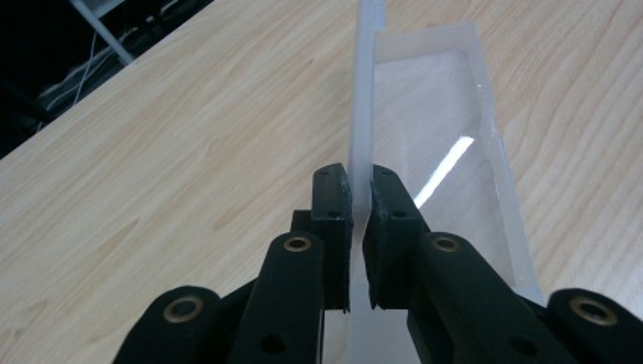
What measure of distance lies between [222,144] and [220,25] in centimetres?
16.9

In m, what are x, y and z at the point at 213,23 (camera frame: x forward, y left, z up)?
(0.344, 0.114, 0.167)

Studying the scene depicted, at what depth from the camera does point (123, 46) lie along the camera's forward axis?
5.135ft

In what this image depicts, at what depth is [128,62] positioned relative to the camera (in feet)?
5.019

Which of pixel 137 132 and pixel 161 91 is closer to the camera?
pixel 137 132

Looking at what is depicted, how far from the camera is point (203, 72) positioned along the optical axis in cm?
30.1

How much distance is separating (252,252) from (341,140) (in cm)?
8.9

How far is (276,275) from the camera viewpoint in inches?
2.50

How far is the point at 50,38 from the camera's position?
4.836 feet

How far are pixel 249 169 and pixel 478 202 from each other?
0.141 meters

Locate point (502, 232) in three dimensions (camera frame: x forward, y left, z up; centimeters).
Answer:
(15.7, -8.6, -2.4)

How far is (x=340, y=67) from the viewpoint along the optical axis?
251 mm

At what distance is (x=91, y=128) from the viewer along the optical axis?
0.306 metres

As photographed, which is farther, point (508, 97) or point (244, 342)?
point (508, 97)

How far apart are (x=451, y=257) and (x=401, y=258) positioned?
0.042ft

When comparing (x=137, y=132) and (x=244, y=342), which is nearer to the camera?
(x=244, y=342)

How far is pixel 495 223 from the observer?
16.0 centimetres
